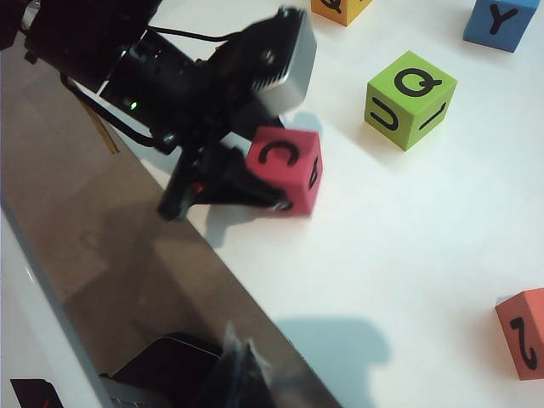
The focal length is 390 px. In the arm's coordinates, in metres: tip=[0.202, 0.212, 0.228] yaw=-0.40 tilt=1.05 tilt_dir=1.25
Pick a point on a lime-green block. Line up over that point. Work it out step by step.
Lime-green block: pixel (409, 97)
Spot straight below the gripper: (304, 391)
Error right in the picture ~ 0.092 m
Error up in the picture ~ 0.214 m
Picture right, in the arm's axes = (cos(yaw), sin(yaw)) = (cos(-0.40), sin(-0.40)) = (0.921, -0.389)
Picture up, in the arm's axes = (-sin(yaw), cos(yaw)) = (0.389, 0.921)
Move = error right * picture right + error up * picture up = 0.092 * (0.921, -0.389) + 0.214 * (0.389, 0.921) = (0.168, 0.161) m
New position = tip + move = (0.202, 0.212) + (0.168, 0.161) = (0.370, 0.373) m
Distance to move = sqrt(0.168**2 + 0.161**2) = 0.233 m
Already lined up (within 0.02 m)? 0.233 >= 0.02, so no
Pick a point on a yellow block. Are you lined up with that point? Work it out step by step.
Yellow block: pixel (342, 16)
Spot straight below the gripper: (304, 391)
Error right in the picture ~ 0.048 m
Error up in the picture ~ 0.363 m
Picture right, in the arm's axes = (cos(yaw), sin(yaw)) = (cos(-0.40), sin(-0.40)) = (0.921, -0.389)
Picture up, in the arm's axes = (-sin(yaw), cos(yaw)) = (0.389, 0.921)
Move = error right * picture right + error up * picture up = 0.048 * (0.921, -0.389) + 0.363 * (0.389, 0.921) = (0.185, 0.316) m
New position = tip + move = (0.202, 0.212) + (0.185, 0.316) = (0.387, 0.528) m
Distance to move = sqrt(0.185**2 + 0.316**2) = 0.366 m
Lined up (within 0.02 m)? 0.366 >= 0.02, so no
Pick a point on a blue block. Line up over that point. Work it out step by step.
Blue block: pixel (497, 25)
Spot straight below the gripper: (304, 391)
Error right in the picture ~ 0.189 m
Error up in the picture ~ 0.311 m
Picture right, in the arm's axes = (cos(yaw), sin(yaw)) = (cos(-0.40), sin(-0.40)) = (0.921, -0.389)
Picture up, in the arm's axes = (-sin(yaw), cos(yaw)) = (0.389, 0.921)
Move = error right * picture right + error up * picture up = 0.189 * (0.921, -0.389) + 0.311 * (0.389, 0.921) = (0.295, 0.213) m
New position = tip + move = (0.202, 0.212) + (0.295, 0.213) = (0.497, 0.425) m
Distance to move = sqrt(0.295**2 + 0.213**2) = 0.364 m
Already lined up (within 0.02 m)? 0.364 >= 0.02, so no
